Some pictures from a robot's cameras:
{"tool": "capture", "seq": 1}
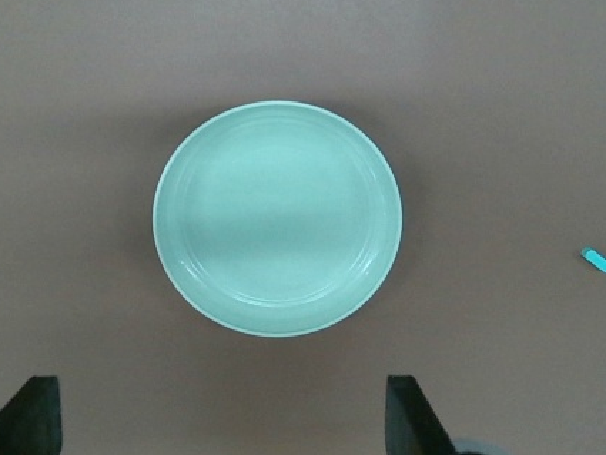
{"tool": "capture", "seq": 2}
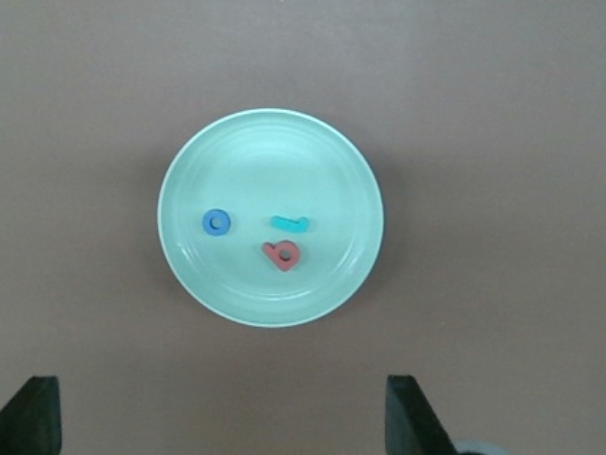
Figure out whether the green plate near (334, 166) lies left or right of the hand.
right
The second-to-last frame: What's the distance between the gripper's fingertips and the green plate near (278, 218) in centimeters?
29.9
